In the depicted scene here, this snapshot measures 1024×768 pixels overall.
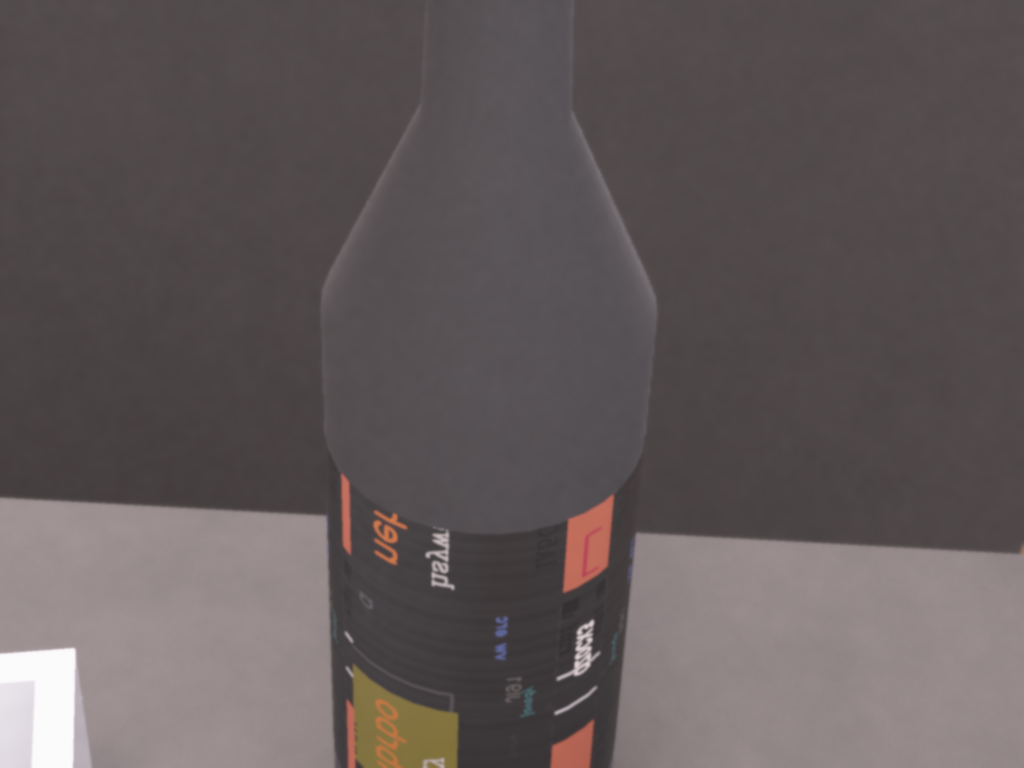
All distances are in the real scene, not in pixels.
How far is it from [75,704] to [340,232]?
0.452m

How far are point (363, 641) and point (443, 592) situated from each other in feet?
0.121

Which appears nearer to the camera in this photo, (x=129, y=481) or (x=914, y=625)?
(x=914, y=625)

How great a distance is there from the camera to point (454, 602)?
1.611 feet

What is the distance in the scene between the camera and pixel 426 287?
44.8 cm

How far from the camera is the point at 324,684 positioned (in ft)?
2.097

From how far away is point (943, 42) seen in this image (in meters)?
0.886

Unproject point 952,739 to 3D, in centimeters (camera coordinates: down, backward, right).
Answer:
(10.5, -63.1, 13.0)

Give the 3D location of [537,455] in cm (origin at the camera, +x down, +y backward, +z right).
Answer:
(1.6, -46.3, 0.6)

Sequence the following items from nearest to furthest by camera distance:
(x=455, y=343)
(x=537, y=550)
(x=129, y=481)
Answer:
(x=455, y=343) → (x=537, y=550) → (x=129, y=481)

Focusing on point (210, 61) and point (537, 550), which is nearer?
point (537, 550)

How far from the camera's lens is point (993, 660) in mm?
656

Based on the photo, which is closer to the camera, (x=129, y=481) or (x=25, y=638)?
(x=25, y=638)

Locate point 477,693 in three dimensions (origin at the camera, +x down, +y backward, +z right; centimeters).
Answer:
(7.4, -51.1, -0.8)

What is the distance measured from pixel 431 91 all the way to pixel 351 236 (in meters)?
0.049

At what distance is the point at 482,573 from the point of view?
1.589ft

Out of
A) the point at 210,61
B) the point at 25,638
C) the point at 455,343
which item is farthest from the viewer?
the point at 210,61

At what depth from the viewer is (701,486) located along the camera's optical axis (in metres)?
1.054

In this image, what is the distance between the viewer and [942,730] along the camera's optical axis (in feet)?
2.079

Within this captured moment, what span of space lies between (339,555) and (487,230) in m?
0.106

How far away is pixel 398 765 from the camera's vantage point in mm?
536

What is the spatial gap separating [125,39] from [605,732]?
1.522 feet

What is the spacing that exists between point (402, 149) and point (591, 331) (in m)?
0.056
